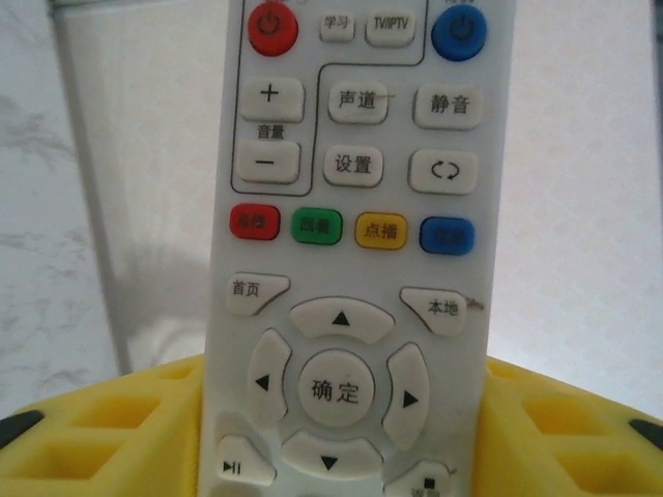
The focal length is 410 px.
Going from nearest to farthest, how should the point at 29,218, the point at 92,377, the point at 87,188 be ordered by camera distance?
the point at 29,218, the point at 92,377, the point at 87,188

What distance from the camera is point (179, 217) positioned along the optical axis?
672 mm

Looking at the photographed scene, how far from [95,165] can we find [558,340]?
0.817m

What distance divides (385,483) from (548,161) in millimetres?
696

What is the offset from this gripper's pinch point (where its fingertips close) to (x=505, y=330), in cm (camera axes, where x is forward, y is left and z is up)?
(56.9, -28.7, -10.9)

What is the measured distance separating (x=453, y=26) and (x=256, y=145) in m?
0.040

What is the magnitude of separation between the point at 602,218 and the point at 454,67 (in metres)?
0.729

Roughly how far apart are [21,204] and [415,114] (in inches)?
21.08

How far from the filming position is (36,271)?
18.48 inches

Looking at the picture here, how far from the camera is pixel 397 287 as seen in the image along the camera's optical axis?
7.1 cm

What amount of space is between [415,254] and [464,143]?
0.069ft

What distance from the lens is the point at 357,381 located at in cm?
6.9

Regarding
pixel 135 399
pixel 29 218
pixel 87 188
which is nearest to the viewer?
pixel 135 399

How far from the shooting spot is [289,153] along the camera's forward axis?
73 mm

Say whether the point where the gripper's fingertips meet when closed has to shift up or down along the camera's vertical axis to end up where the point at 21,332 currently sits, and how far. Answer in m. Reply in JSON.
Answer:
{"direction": "down", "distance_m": 0.063}

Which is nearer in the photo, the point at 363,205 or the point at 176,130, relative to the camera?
the point at 363,205

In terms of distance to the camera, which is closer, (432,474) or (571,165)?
(432,474)

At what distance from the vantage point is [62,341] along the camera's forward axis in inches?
19.56

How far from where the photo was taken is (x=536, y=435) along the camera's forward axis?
0.192 ft

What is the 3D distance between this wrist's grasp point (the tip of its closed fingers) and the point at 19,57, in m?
0.612

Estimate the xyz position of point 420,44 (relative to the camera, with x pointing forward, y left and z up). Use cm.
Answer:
(7.2, -1.6, 3.6)

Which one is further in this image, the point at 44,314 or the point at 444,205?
the point at 44,314

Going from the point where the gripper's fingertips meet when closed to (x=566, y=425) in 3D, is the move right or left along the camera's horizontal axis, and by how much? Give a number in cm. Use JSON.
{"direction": "right", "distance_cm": 3.8}

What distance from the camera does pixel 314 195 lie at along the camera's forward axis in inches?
2.90

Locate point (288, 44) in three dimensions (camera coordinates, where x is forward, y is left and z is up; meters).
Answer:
(0.073, 0.008, 0.037)

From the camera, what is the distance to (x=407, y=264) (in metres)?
0.071

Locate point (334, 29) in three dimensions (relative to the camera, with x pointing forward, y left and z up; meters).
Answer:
(0.072, -0.001, 0.039)
